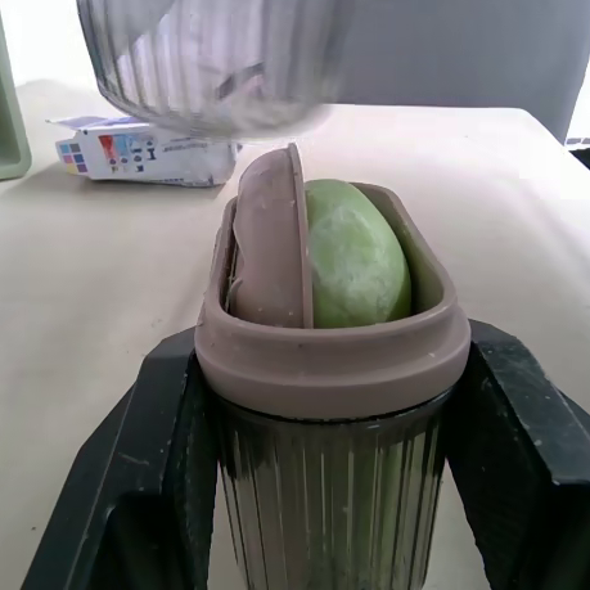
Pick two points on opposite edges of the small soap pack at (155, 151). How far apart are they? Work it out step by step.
Physical size ≈ 13.5 cm
Endpoints: (55, 145), (237, 157)
Size in pixels = √((237 − 55)² + (157 − 145)²) = 182 px
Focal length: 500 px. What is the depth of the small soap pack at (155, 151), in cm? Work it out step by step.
Distance = focal length × physical size / size in pixels = 500 × 13.5 / 182 = 37.1 cm
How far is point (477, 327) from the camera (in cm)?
7.6
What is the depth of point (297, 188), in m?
0.076
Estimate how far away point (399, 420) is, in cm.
6.6
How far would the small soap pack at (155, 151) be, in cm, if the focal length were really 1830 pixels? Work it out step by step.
Distance = focal length × physical size / size in pixels = 1830 × 13.5 / 182 = 135.7 cm
